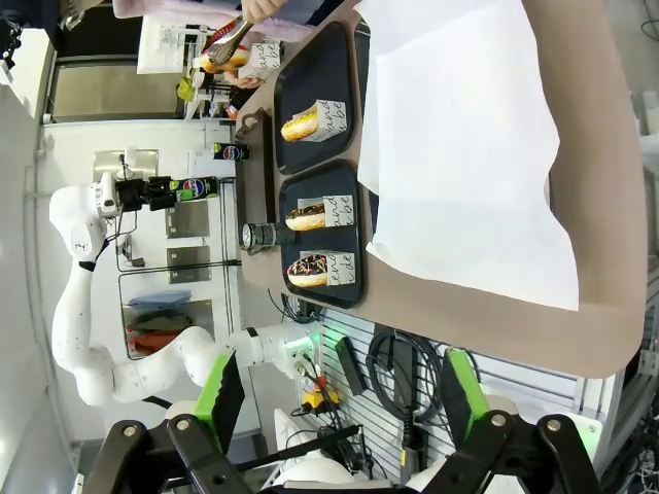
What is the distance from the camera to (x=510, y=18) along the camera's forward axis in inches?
11.85

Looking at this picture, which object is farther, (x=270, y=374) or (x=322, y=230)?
(x=270, y=374)

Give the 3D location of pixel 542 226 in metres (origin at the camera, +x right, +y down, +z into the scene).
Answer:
(0.201, -0.026, 0.314)

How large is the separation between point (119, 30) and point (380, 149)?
4380 millimetres

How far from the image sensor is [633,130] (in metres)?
0.234

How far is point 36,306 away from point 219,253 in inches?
88.64

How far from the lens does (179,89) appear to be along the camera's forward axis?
3.300 meters

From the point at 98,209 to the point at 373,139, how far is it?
0.613m

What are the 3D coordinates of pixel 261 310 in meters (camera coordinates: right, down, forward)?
(-0.703, 0.568, 3.715)

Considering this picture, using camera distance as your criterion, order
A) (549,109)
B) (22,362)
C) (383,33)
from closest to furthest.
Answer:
1. (549,109)
2. (383,33)
3. (22,362)

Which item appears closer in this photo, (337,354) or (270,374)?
(337,354)

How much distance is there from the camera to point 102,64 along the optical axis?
327.3 cm

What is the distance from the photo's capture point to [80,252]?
2.362ft

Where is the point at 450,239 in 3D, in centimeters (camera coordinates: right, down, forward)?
(14.2, -1.8, 42.4)

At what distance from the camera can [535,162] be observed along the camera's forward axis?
30.8cm

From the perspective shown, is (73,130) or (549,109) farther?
(73,130)

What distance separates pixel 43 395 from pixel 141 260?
1944mm

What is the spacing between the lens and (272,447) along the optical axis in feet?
13.209

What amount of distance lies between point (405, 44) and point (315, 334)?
85.7cm

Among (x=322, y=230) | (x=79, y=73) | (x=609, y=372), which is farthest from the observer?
(x=79, y=73)

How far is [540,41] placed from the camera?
0.298 m

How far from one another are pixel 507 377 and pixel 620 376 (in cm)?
19.1

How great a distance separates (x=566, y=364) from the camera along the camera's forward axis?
0.312 meters
